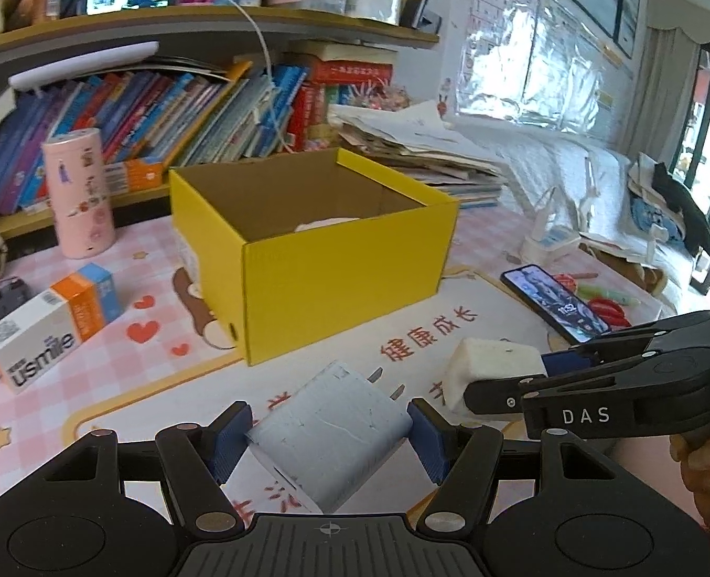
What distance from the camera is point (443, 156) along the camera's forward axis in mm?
609

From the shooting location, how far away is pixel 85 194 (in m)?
0.395

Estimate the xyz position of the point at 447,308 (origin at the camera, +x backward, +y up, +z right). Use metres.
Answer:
(-0.438, -0.022, 0.105)

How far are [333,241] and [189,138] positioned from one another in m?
0.452

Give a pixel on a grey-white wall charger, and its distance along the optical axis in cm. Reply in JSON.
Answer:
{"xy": [331, 436], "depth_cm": 12.7}

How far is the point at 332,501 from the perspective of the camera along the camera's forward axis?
11.4 cm

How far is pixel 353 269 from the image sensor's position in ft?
1.119

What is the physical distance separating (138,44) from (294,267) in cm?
40.7

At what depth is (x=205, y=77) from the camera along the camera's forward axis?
0.568 meters

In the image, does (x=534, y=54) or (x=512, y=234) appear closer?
(x=512, y=234)

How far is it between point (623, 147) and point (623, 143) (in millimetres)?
45

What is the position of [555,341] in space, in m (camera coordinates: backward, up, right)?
(-0.414, -0.058, 0.235)

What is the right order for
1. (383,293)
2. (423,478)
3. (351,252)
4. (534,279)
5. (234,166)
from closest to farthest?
(423,478) < (351,252) < (383,293) < (234,166) < (534,279)

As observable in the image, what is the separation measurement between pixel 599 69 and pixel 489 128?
143.1 centimetres

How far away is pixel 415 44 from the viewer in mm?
737

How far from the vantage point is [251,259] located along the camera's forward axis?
10.59 inches

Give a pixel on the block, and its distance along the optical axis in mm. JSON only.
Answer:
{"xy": [491, 368], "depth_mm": 201}

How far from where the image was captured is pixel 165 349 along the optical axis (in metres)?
0.325

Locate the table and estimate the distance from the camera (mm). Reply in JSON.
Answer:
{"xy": [85, 371], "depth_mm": 283}

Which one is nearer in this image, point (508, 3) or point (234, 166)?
point (234, 166)
